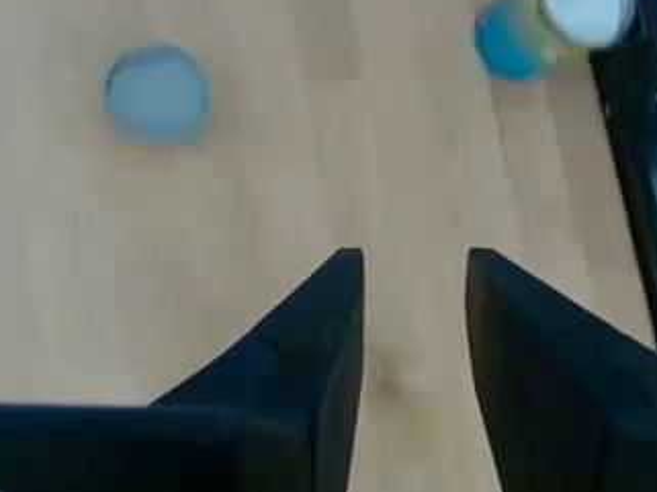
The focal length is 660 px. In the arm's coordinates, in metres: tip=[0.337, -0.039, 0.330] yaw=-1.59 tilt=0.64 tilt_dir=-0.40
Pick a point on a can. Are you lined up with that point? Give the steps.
Can: pixel (563, 13)
Going straight down, the gripper lands at: (229, 314)
Error right in the image ≈ 0.187 m
Error up in the image ≈ 0.178 m
Image right, in the arm's axes = (cos(yaw), sin(yaw)) = (cos(-1.59), sin(-1.59)) = (-0.019, -1.000)
Image up, in the arm's axes = (-sin(yaw), cos(yaw)) = (1.000, -0.019)
Move = error right × image right + error up × image up = 0.187 × (-0.019, -1.000) + 0.178 × (1.000, -0.019) = (0.174, -0.190) m
Goal = tip + move = (0.337, -0.039) + (0.174, -0.190) = (0.511, -0.229) m
Length of the move = √(0.174² + (-0.190)²) = 0.258 m
Lined up (within 0.02 m)? 0.258 ≥ 0.02, so no
